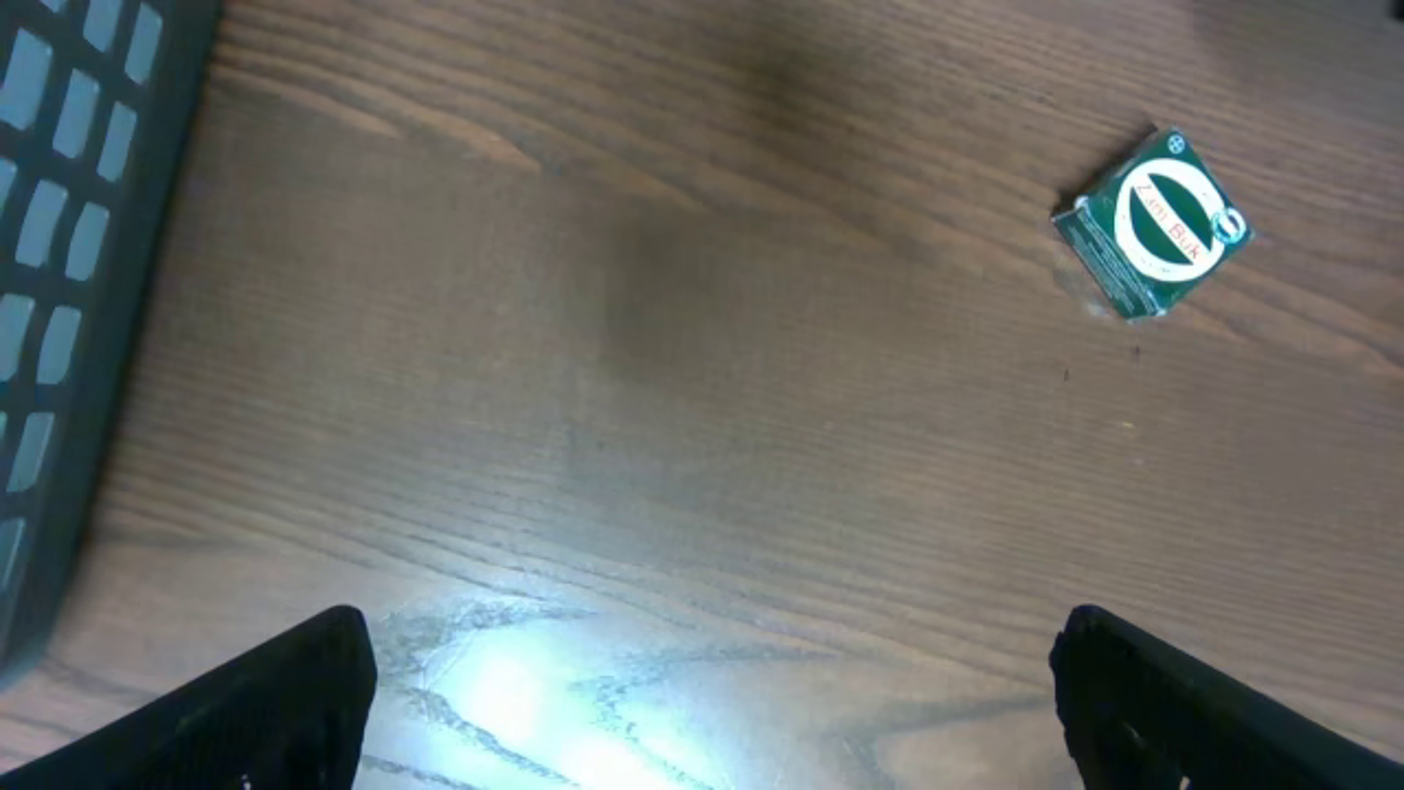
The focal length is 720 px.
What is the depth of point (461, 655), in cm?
29.6
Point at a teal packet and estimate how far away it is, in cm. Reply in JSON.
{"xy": [1152, 229], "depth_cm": 31.9}
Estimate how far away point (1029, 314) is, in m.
0.333
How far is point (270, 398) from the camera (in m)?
0.294
